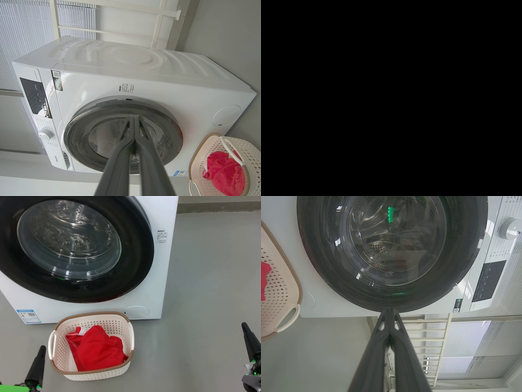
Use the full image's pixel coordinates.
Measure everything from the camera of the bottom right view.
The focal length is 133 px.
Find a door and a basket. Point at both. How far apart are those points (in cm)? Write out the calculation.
Door: at (460, 264), depth ≈ 36.4 cm
Basket: at (283, 274), depth ≈ 40.9 cm
Gap across the image ≈ 52.8 cm
Depth gap = 40.9 - 36.4 = 4.5 cm
Straight-line distance = √(gap across the image² + depth gap²) = √(52.8² + 4.5²) = 53.0 cm
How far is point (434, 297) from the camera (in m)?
0.420
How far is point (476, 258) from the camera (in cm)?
38.8
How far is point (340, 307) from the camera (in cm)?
52.3
